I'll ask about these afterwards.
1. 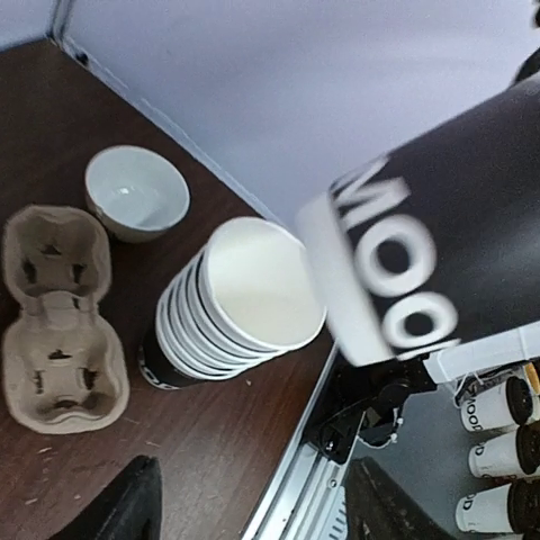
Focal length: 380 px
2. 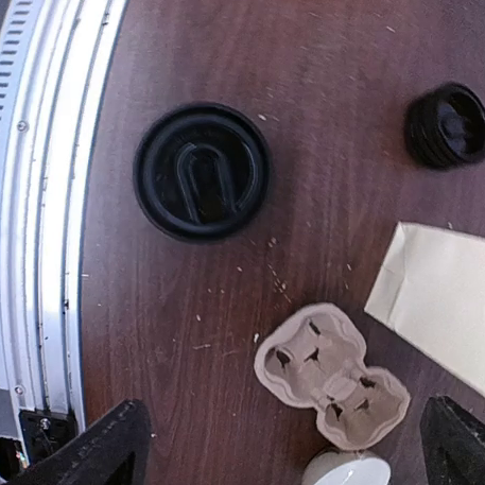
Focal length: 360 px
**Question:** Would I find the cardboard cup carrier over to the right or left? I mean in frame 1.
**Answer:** Left.

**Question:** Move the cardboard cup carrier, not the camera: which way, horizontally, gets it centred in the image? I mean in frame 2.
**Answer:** Left.

